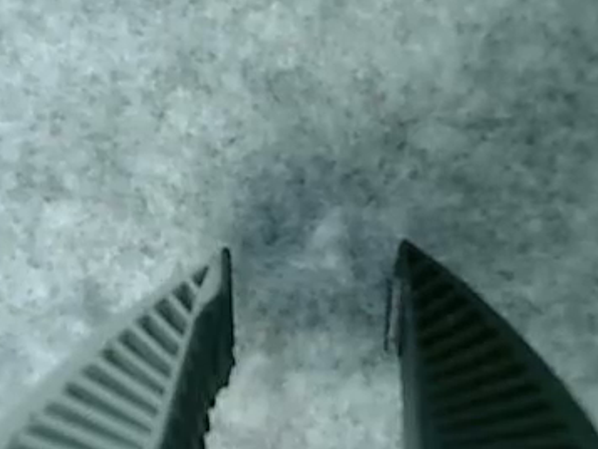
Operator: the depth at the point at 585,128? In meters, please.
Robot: 0.115 meters
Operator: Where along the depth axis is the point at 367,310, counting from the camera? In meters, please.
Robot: 0.127 meters
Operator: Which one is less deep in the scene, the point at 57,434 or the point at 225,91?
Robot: the point at 57,434
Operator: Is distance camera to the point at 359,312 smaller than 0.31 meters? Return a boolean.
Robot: true
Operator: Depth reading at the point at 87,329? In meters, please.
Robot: 0.130 meters
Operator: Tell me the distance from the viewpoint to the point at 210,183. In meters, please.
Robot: 0.123 meters
